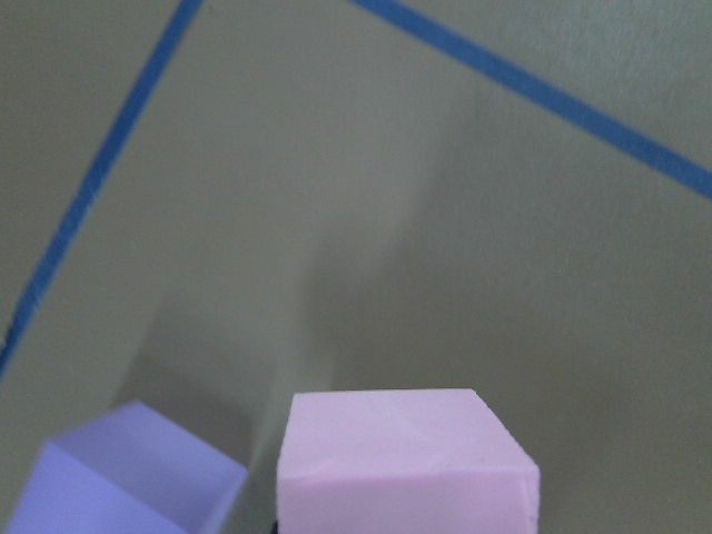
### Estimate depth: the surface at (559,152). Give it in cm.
25 centimeters

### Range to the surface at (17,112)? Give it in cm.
28 centimeters

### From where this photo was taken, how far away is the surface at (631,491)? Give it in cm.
24 centimeters

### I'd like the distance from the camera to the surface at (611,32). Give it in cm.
25 centimeters

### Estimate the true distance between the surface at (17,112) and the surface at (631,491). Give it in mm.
371 millimeters

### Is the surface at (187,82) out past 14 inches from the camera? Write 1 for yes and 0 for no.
0

